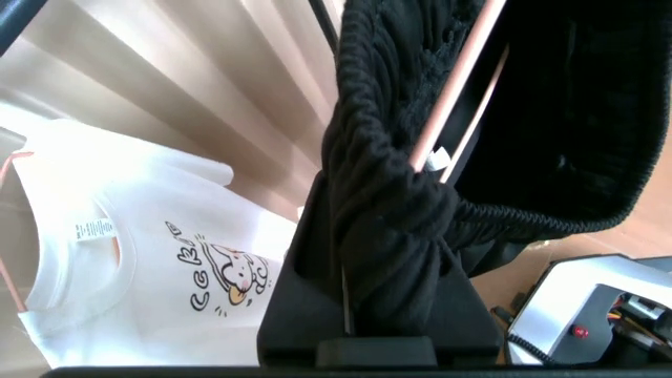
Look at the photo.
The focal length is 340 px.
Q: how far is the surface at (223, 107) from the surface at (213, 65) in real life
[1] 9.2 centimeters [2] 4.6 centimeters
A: 1
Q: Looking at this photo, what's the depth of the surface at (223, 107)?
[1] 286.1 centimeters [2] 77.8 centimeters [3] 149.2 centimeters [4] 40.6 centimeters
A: 2
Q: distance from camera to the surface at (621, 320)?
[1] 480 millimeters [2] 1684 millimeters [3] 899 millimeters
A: 3
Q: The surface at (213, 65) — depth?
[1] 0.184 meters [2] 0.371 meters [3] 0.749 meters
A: 3
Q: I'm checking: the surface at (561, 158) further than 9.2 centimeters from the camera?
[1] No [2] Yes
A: 2
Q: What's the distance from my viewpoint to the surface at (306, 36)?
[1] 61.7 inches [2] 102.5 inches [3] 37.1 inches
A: 3
